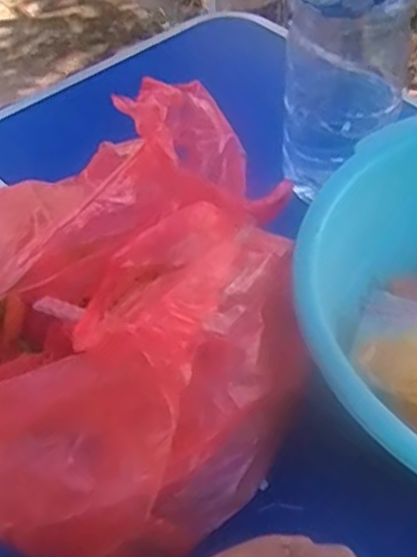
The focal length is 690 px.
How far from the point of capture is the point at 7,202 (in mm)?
479

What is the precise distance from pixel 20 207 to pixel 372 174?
233 mm

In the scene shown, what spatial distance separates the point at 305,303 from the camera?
376 mm

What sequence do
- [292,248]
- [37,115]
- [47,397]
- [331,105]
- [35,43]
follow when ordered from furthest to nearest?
[35,43]
[37,115]
[331,105]
[292,248]
[47,397]

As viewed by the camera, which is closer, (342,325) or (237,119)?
(342,325)

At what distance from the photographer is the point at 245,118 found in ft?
2.860

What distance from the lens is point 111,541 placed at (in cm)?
32.4

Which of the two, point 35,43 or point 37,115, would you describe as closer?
point 37,115

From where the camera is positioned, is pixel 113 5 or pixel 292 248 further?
pixel 113 5

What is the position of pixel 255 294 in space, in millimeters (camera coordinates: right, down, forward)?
(25, 9, 387)

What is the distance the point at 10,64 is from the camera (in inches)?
73.72

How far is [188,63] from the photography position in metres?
0.773

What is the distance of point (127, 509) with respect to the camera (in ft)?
1.042

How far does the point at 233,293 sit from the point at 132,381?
8.1 cm

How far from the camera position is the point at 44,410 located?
0.322 m

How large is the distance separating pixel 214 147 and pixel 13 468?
9.33 inches

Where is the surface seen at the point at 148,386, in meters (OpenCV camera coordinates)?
(-0.029, 0.051, 0.328)

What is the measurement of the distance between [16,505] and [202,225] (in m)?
0.171

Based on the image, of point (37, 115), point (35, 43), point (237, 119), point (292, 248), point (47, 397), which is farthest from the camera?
point (35, 43)

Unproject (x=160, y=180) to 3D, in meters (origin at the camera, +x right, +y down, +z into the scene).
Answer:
(-0.029, -0.059, 0.419)

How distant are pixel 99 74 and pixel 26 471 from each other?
1.567ft

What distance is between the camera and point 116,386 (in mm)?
328

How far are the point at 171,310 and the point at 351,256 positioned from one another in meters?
0.189
